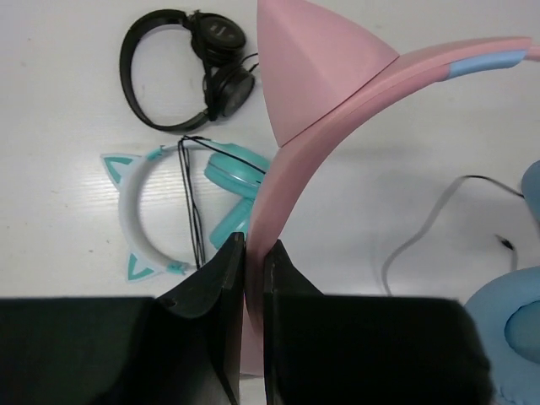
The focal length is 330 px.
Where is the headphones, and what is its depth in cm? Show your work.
Pixel: (218, 40)
Edge pixels: (120, 68), (251, 74)
Apparent size = √((251 - 120)² + (74 - 68)²) = 131 px
Physical size ≈ 16.8 cm
Depth = focal length · physical size / apparent size = 330 · 16.8 / 131 = 42.3 cm
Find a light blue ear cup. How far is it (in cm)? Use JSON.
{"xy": [234, 221], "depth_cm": 38.8}
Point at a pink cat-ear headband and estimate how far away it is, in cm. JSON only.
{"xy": [331, 75], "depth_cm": 10.0}
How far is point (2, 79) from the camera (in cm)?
42.3
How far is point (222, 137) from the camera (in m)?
0.456
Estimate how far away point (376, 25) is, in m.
0.469
